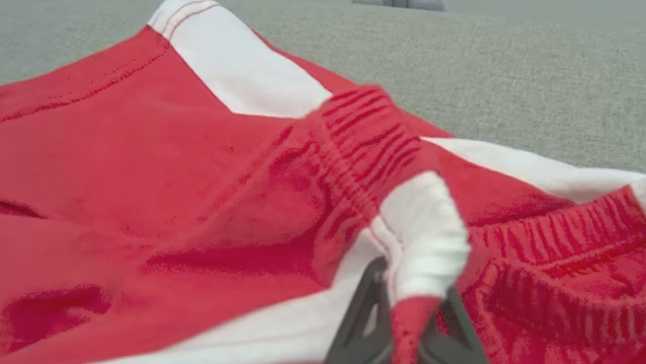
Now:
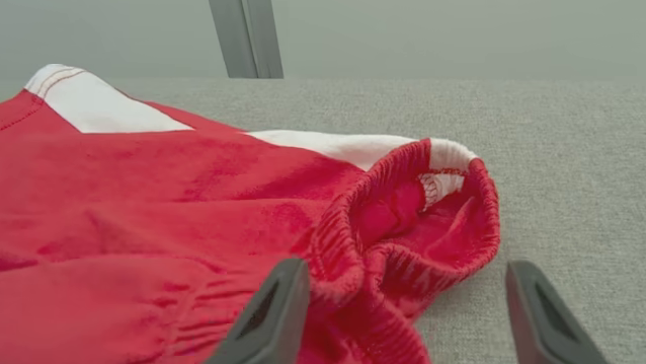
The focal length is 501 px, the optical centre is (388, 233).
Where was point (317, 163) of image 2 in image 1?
[535, 204]
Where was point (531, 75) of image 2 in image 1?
out of view
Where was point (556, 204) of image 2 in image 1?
out of view
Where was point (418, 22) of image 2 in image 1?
out of view
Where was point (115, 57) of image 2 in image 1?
out of view
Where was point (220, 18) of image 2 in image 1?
out of view
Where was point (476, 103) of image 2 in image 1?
out of view
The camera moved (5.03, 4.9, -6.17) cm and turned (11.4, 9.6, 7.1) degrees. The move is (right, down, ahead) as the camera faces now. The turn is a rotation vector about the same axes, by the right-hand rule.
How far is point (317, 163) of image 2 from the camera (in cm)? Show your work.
In image 1: (535, 204)
Lens distortion: small
With the camera's turn undone = (535, 204) rotated by (-11.4, -9.6, -7.1) degrees = (449, 291)
Parallax in x = 449 - 317 = 132 px
Pixels from centre = 449 - 388 = 61 px
Depth = (focal length * move right - pixels from centre * move ahead) / parallax = (501 * 5.03 - 61 * (-6.17)) / 132 = (2520.03 - (-376.37)) / 132 = 2896.4 / 132 = 21.9 cm
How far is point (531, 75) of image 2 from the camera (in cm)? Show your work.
In image 1: out of view, so can't triangulate
Depth: about 64.6 cm
